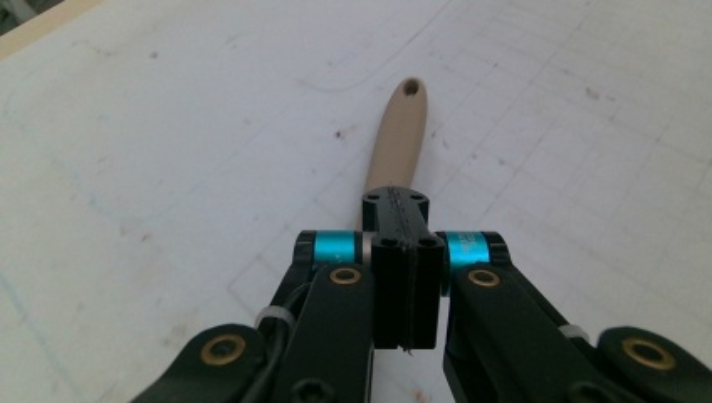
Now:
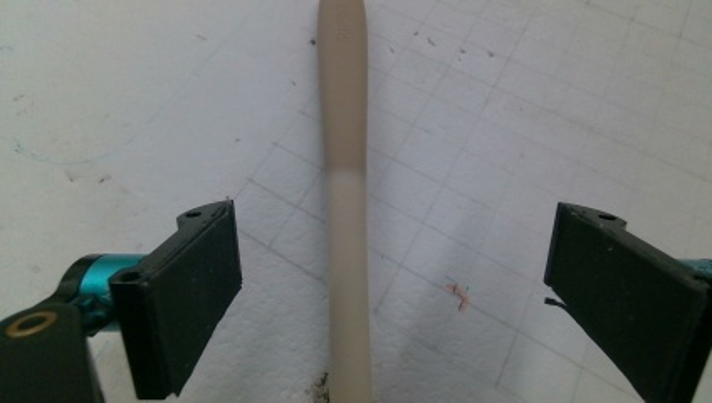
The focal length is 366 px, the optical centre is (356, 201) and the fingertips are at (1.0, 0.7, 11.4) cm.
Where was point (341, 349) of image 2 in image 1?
out of view
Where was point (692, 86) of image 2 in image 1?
out of view
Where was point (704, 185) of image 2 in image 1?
out of view
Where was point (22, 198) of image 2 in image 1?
[85, 245]
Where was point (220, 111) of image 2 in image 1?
[248, 189]
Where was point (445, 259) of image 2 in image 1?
[417, 364]
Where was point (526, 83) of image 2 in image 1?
[531, 195]
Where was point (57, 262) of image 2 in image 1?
[98, 303]
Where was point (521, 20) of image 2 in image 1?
[538, 131]
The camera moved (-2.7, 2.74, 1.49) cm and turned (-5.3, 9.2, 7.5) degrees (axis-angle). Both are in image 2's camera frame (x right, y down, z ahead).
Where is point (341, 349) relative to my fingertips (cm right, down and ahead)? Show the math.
Match in image 1: out of view, so can't triangulate
Depth by eye ≈ 12.3 cm
Right of the camera = (x - centre x) * depth / focal length = (341 - 356) * 12.3 / 366 = -0.5 cm
Down from the camera = (y - centre y) * depth / focal length = (349 - 201) * 12.3 / 366 = 5.0 cm
Offset = (right, down, depth) - fingertips = (-0.5, 5.0, 12.3) - (1.0, 0.7, 11.4) = (-1.5, 4.3, 0.9) cm
Would closing now pinch that exact spot? no
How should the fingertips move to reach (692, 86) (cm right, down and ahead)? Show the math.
Match in image 1: out of view, so can't triangulate
Depth by eye ≈ 17.4 cm
Right of the camera ≈ 16.2 cm
Down from the camera ≈ -5.5 cm
Offset = (right, down, depth) - fingertips = (16.2, -5.5, 17.4) - (1.0, 0.7, 11.4) = (15.2, -6.2, 6.0) cm
Would closing now pinch that exact spot? no
